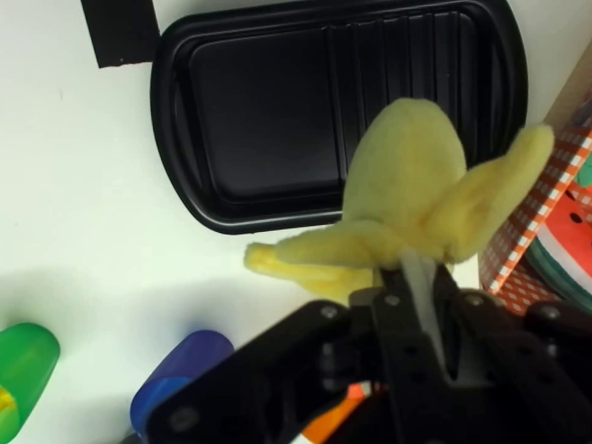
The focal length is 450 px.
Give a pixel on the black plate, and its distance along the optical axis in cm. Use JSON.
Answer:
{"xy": [264, 111], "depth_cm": 34.2}

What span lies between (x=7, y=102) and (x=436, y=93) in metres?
0.324

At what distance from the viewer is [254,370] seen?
0.322ft

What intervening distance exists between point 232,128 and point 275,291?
0.145m

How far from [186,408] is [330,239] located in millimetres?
94

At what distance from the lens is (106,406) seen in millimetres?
457

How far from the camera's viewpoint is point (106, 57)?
0.339 metres

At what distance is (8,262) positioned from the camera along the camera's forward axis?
1.333 ft

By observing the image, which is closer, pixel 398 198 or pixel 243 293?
pixel 398 198

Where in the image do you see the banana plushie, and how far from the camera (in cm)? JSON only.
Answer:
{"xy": [409, 163], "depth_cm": 17.8}

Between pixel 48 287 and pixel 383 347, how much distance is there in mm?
396

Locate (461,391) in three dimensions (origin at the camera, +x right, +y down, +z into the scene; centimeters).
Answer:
(3.4, 3.5, 9.1)

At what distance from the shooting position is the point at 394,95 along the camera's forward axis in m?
0.330

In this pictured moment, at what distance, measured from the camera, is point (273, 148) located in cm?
35.2

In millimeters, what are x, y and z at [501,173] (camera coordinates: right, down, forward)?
(73, -17, 157)

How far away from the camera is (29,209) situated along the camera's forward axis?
38.7cm

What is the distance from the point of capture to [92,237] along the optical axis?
39.3 cm

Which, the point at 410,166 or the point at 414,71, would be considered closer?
the point at 410,166
